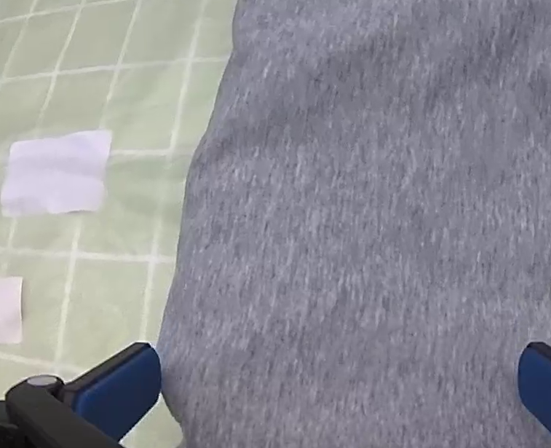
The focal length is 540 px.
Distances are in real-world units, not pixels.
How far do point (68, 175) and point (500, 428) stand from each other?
202mm

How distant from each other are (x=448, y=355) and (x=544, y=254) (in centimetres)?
4.7

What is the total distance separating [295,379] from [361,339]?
0.94 inches

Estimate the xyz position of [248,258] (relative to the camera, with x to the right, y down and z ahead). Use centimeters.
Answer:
(-0.9, 1.1, 17.5)

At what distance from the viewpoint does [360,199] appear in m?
0.181

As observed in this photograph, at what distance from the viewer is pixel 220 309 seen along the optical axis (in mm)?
170

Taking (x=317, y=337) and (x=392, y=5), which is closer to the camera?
(x=317, y=337)

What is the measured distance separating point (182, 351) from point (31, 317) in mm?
92

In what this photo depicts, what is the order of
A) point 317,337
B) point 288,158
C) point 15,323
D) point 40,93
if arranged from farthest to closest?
point 40,93 → point 15,323 → point 288,158 → point 317,337

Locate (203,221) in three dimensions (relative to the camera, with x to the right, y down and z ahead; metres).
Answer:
(-0.024, -0.001, 0.183)

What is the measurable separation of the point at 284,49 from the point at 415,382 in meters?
0.125

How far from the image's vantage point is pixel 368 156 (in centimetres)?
18.5

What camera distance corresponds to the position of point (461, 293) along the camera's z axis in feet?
0.545

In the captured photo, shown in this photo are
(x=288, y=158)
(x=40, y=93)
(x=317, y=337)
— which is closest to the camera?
(x=317, y=337)

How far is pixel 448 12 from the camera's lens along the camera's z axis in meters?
0.185

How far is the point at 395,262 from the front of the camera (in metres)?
0.171

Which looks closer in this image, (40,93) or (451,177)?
(451,177)

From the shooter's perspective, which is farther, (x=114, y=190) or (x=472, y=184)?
(x=114, y=190)

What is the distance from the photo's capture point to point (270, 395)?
0.156 meters

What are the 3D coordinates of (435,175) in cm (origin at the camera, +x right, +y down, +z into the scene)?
(5.4, -1.6, 18.0)

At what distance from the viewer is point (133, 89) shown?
0.804 ft

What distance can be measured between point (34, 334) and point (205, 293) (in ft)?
0.304

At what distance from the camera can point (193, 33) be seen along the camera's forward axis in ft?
0.820
